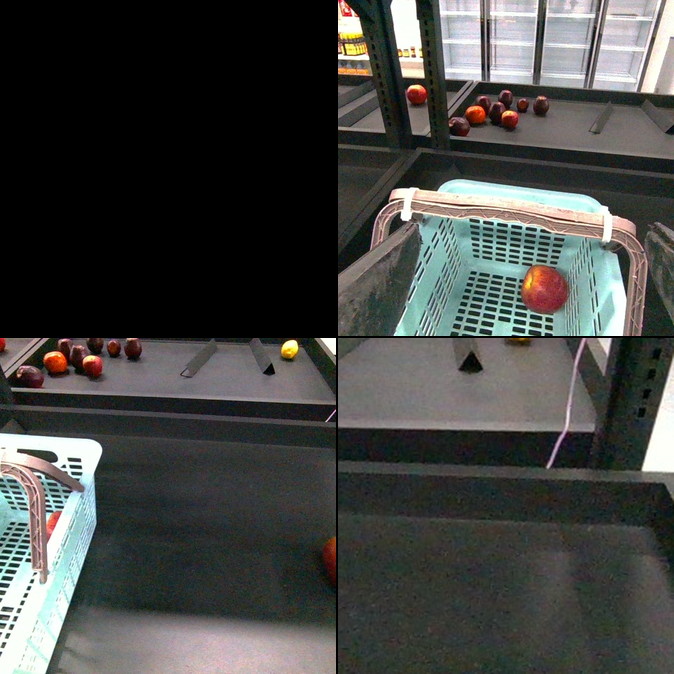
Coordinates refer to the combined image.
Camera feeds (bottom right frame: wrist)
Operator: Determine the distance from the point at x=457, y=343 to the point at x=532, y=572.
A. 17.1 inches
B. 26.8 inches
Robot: B.
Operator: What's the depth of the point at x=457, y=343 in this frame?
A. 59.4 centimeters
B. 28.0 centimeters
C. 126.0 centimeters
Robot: C.
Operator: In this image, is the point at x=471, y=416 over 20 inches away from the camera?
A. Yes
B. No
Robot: A.
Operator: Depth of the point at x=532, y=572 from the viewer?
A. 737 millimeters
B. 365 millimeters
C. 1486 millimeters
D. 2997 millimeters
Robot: A.
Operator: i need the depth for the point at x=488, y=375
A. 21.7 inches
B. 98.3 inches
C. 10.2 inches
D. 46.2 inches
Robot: D.
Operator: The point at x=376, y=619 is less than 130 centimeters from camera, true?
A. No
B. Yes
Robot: B.
